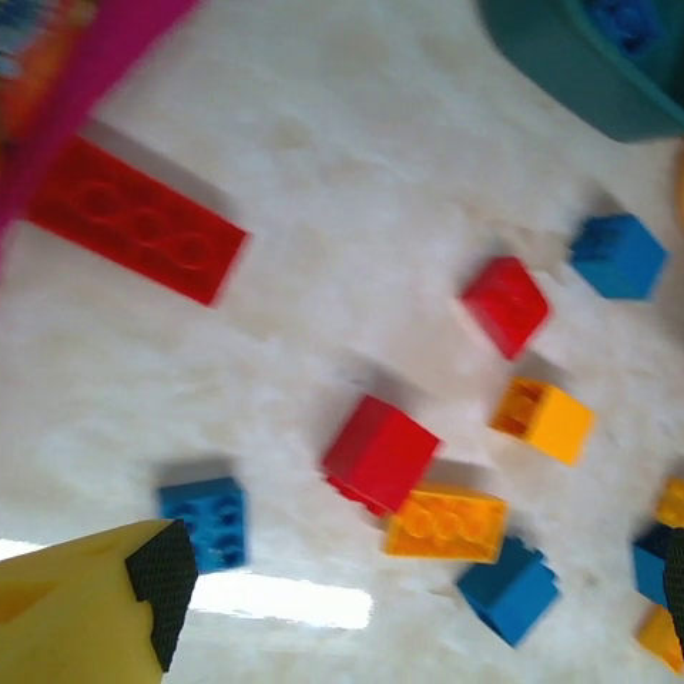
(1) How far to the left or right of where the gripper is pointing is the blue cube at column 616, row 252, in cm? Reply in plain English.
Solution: I need to move sideways to line up with the blue cube at column 616, row 252, and the move is 9.8 centimeters right.
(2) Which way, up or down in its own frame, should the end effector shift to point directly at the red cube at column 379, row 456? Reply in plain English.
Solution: In the gripper's frame, pointing straight at the red cube at column 379, row 456 requires the gripper to move down.
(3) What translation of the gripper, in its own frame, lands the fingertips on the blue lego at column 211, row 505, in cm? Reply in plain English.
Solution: The fingertips will meet the blue lego at column 211, row 505 after a gripper-frame move of 8.3 centimeters left, 7.6 centimeters down and 9.5 centimeters forward.
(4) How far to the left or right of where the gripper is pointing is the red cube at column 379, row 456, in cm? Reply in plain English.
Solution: I need to move sideways to line up with the red cube at column 379, row 456, and the move is 2.1 centimeters left.
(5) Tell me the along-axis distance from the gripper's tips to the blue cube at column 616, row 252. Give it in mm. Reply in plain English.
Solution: The forward offset of the blue cube at column 616, row 252 from the gripper's fingertips along the tool axis is 216 millimeters.
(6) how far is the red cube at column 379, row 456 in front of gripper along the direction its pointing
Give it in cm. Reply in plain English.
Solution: For the fingertips to be even with the red cube at column 379, row 456, the arm must advance 12.1 centimeters.
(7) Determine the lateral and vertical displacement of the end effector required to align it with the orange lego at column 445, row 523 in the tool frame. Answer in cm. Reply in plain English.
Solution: To line the gripper up with the orange lego at column 445, row 523 in its own frame, it should move 0.8 centimeters right and 12.5 centimeters down.
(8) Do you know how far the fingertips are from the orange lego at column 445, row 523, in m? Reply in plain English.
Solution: The distance separating the orange lego at column 445, row 523 from the fingertips is 0.186 meters.
